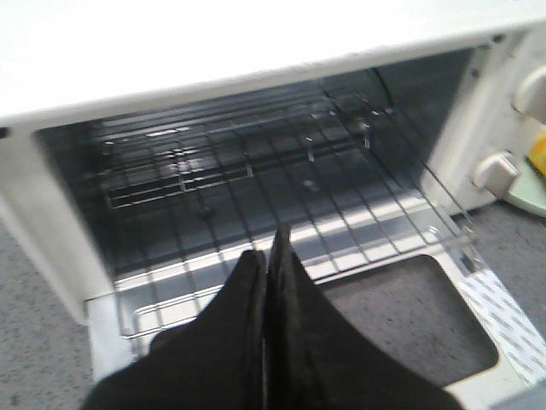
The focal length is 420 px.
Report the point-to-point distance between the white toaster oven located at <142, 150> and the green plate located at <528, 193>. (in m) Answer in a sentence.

distance from the white toaster oven located at <142, 150> to the green plate located at <528, 193> is roughly 0.375 metres

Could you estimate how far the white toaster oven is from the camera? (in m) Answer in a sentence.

Along the camera's viewing axis, the white toaster oven is 0.390 metres out.

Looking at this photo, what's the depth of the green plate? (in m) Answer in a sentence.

The distance from the camera to the green plate is 0.415 metres.

